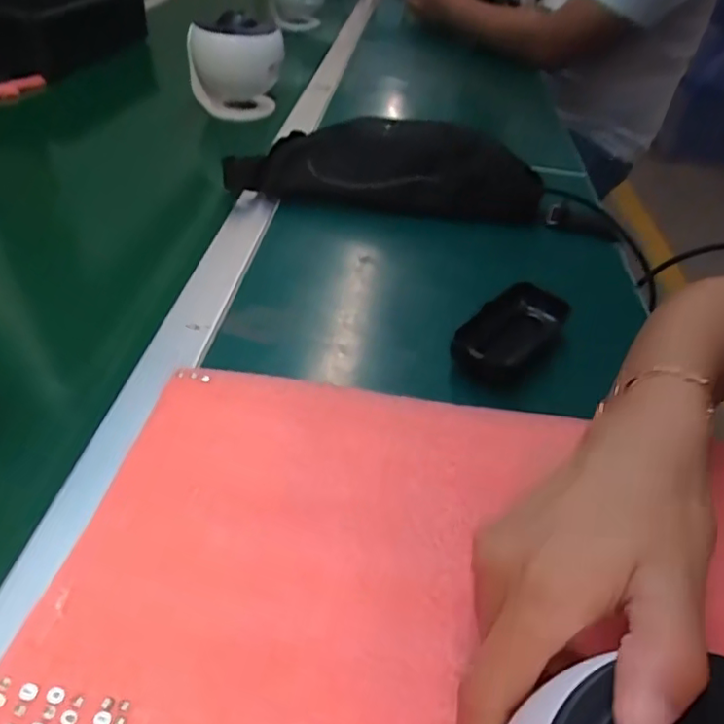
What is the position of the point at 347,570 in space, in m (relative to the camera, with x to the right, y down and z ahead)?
(-0.007, 0.103, 0.287)

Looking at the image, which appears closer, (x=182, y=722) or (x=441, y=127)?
(x=182, y=722)

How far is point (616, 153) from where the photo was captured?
123.5 centimetres

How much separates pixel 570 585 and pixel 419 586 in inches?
4.61

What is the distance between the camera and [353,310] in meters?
0.472

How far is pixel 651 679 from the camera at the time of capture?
5.82 inches

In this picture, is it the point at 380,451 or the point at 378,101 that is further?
the point at 378,101

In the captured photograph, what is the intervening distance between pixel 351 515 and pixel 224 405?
110 millimetres

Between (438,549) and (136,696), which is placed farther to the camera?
(438,549)

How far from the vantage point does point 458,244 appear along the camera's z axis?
0.563m

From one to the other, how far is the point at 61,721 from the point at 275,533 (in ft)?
0.378

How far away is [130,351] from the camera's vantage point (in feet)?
3.764

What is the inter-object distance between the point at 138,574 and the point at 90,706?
0.056m

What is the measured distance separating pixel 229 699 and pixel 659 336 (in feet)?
0.840

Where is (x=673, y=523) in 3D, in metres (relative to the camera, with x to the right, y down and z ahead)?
(0.098, 0.051, 0.184)

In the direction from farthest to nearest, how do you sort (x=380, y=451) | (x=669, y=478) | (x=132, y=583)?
(x=380, y=451) → (x=132, y=583) → (x=669, y=478)

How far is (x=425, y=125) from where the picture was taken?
0.618 meters

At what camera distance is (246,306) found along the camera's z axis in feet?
1.506

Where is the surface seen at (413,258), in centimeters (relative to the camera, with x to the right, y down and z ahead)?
(4.6, -9.3, 52.5)

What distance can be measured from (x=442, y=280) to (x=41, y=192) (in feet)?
2.965

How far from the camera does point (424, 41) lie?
107.5cm

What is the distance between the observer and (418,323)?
1.508 feet

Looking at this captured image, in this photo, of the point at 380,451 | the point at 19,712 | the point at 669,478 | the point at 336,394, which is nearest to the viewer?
the point at 669,478
